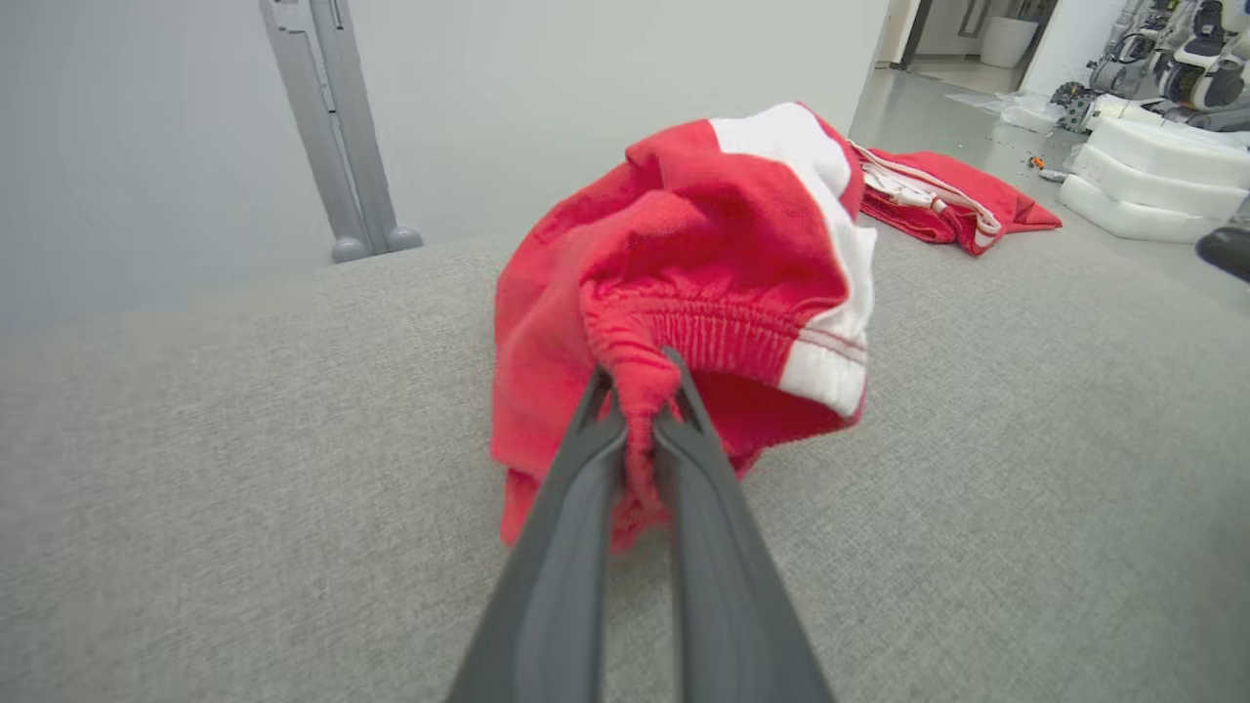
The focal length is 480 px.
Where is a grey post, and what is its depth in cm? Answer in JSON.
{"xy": [336, 127], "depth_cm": 52.2}
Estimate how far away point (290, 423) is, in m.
0.19
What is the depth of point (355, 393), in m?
0.21
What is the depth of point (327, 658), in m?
0.13
